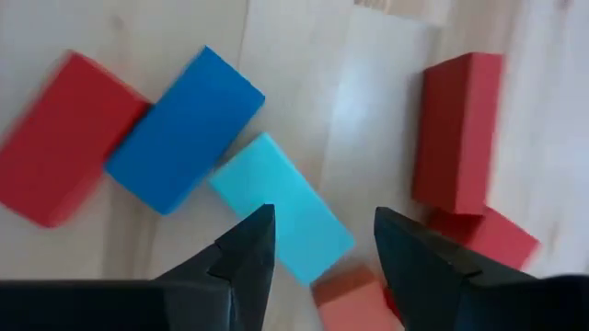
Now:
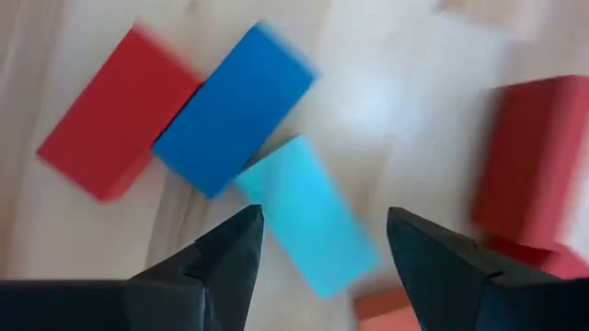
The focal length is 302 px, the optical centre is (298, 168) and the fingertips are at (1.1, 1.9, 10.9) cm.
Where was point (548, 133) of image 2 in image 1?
[465, 107]
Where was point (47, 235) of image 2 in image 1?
out of view
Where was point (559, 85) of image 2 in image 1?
[468, 62]
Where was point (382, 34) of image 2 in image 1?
[307, 33]
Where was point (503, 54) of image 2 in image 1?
[423, 39]
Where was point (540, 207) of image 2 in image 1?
[467, 176]
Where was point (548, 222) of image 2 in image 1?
[474, 189]
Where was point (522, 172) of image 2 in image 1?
[449, 146]
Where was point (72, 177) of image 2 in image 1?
[11, 207]
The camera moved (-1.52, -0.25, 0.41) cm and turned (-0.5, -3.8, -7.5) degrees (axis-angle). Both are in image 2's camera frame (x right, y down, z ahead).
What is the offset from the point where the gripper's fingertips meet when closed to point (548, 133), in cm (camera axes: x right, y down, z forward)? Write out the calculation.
Match in image 1: (465, 107)
Lens distortion: small
Corrected for the turn = (465, 107) rotated by (0.5, 3.8, 7.5) degrees = (500, 126)
Parallax in x = 500 − 548 = -48 px
Pixels from centre = 500 − 298 = 202 px
Depth = (focal length × move right − pixels from centre × move ahead) / parallax = (302 × (-1.52) − 202 × 0.41) / (-48) = (-459.04 − 82.82) / (-48) = -541.86 / (-48) = 11.3 cm
Right of the camera = (x − centre x) × depth / focal length = (548 − 298) × 11.3 / 302 = 9.4 cm
Down from the camera = (y − centre y) × depth / focal length = (133 − 168) × 11.3 / 302 = -1.3 cm
From the fingertips = (right, down, depth) − fingertips = (9.4, -1.3, 11.3) − (1.1, 1.9, 10.9) = (8.3, -3.2, 0.4) cm
Would the fingertips close on that exact spot? no
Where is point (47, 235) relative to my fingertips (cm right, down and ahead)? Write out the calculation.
Match in image 1: out of view, so can't triangulate
Depth ≈ 12.3 cm
Right of the camera ≈ -10.4 cm
Down from the camera ≈ 2.8 cm
From the fingertips = (right, down, depth) − fingertips = (-10.4, 2.8, 12.3) − (1.1, 1.9, 10.9) = (-11.5, 0.9, 1.4) cm
Would the fingertips close on that exact spot? no
